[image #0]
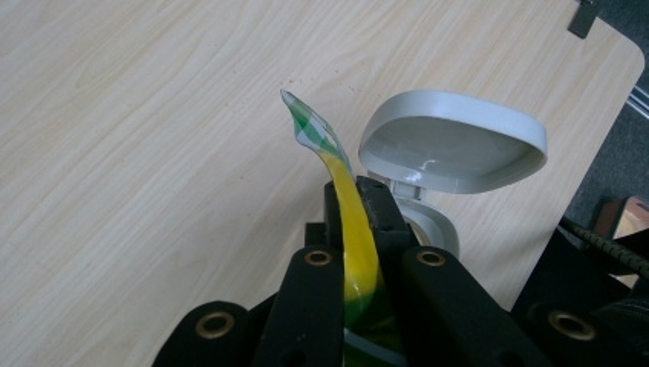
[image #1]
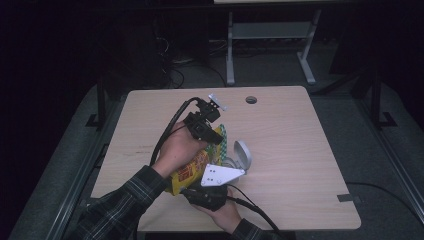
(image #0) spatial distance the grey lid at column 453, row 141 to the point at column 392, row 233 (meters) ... 0.086
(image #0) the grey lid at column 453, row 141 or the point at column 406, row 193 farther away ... point at column 406, row 193
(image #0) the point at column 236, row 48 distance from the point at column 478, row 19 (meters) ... 0.249
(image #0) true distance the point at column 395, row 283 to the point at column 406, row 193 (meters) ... 0.119
